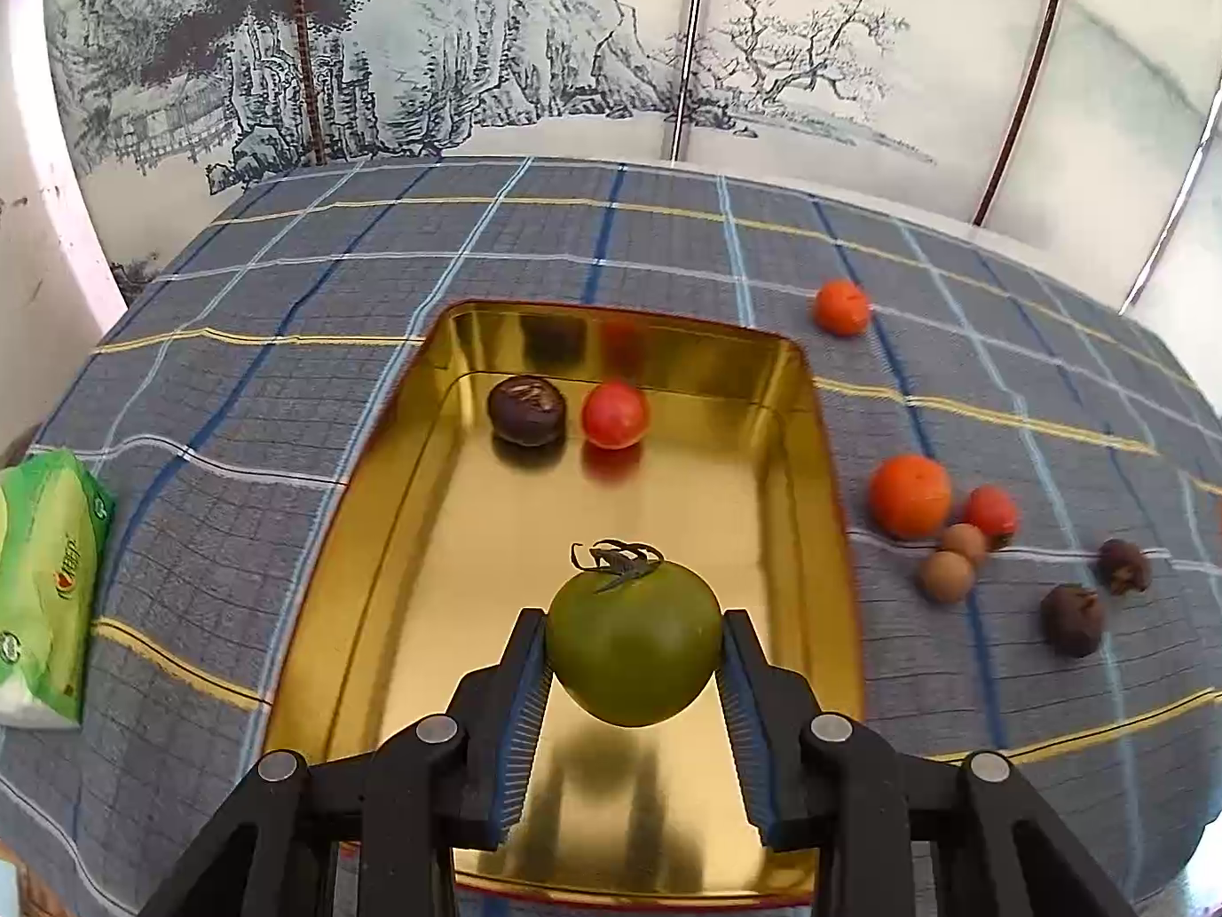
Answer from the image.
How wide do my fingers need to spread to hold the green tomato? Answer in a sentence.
It measures about 3.7 cm.
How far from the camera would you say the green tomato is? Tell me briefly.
10.0 cm or so.
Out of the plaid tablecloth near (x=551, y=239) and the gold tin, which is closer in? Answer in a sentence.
Pretty sure it's the gold tin.
